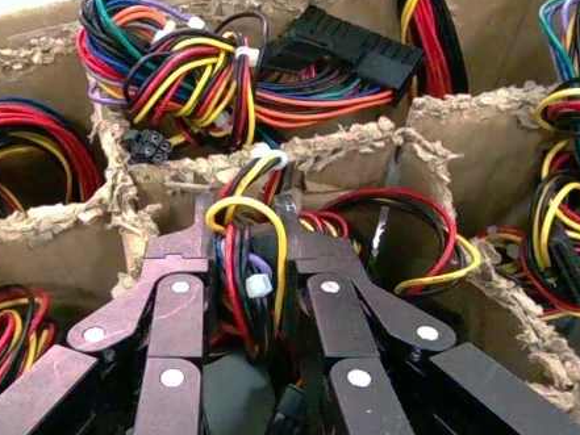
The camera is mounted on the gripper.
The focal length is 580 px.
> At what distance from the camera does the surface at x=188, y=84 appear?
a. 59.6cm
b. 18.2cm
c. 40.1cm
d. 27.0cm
b
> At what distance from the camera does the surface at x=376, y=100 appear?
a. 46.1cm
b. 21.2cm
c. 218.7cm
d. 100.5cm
b
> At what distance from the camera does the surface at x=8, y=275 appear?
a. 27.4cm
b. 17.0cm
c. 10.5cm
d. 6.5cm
b
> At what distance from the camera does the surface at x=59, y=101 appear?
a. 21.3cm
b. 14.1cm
a
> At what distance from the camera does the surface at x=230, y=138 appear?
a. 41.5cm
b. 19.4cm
b
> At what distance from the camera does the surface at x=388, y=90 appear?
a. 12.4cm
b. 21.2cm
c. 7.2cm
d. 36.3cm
b
